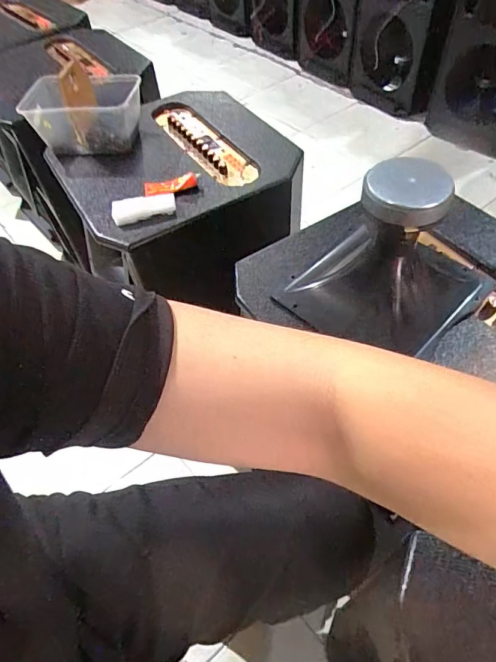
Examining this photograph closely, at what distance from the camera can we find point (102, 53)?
37.23 inches

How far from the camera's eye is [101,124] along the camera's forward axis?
69.0 centimetres

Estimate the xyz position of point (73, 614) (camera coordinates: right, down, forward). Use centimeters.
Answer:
(-17.9, 29.1, 45.1)

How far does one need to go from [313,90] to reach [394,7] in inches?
14.77

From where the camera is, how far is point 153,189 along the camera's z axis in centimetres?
65.0

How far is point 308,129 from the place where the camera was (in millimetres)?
1705

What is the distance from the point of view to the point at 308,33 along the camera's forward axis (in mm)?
1912

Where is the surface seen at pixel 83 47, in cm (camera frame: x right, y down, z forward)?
(-35.9, -61.8, 96.0)

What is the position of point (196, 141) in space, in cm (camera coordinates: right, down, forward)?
(-8.6, -31.3, 72.6)

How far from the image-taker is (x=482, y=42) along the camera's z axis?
4.631 ft

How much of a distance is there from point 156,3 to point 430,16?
1.477 meters

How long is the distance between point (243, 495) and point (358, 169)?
61.25 inches

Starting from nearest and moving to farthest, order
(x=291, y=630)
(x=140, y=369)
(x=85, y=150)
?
1. (x=140, y=369)
2. (x=85, y=150)
3. (x=291, y=630)

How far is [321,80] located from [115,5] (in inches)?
50.53

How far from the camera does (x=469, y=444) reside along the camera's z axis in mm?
179

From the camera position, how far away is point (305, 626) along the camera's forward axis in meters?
0.816

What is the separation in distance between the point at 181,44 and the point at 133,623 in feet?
7.978

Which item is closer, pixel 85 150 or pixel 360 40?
pixel 85 150

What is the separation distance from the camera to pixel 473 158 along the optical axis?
163.0 cm

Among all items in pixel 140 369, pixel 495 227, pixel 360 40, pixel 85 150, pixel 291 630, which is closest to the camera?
pixel 140 369

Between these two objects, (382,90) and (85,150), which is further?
(382,90)

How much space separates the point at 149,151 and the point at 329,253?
383 mm

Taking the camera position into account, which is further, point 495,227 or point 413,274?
point 495,227
